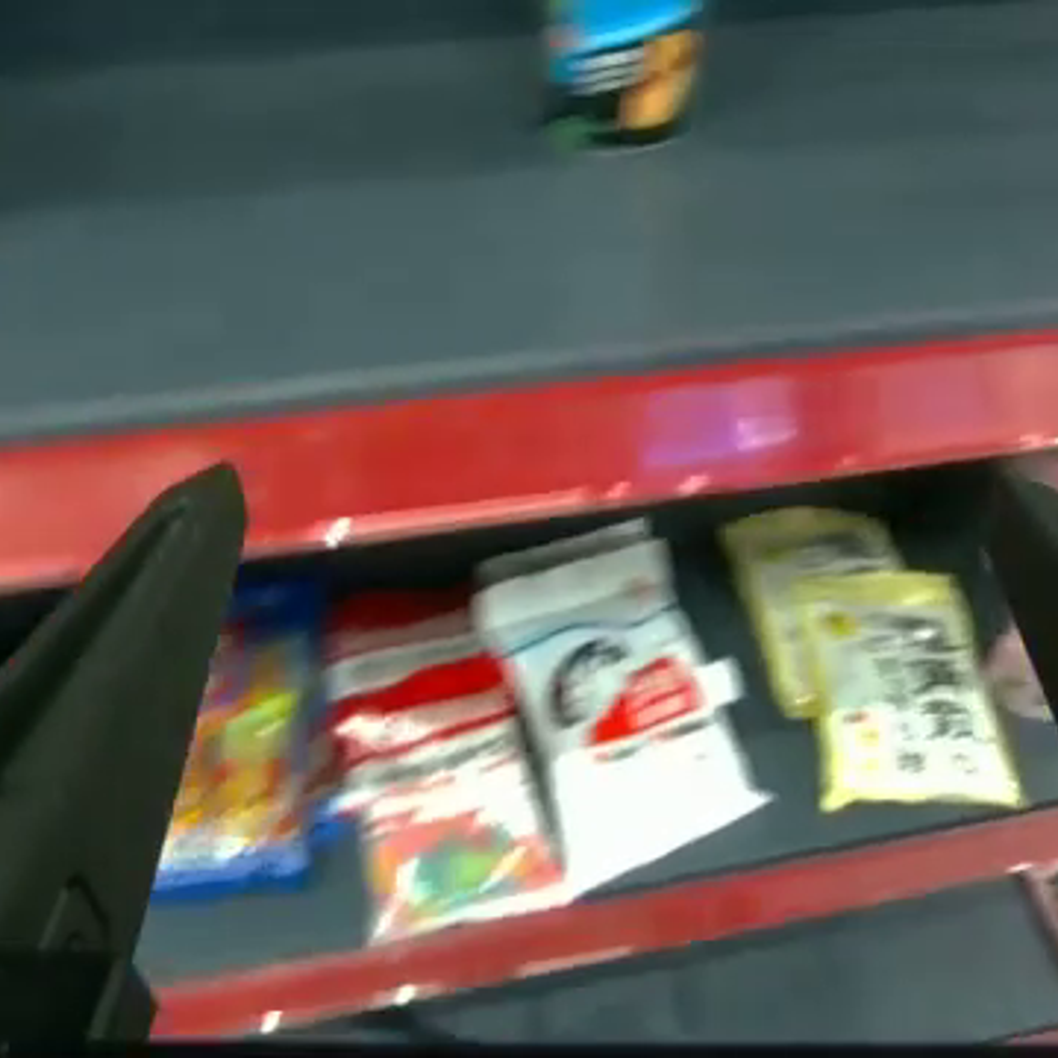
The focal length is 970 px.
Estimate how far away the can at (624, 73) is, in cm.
39.7
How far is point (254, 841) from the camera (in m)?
0.597
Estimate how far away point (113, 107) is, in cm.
45.0
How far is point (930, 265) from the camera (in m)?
0.340
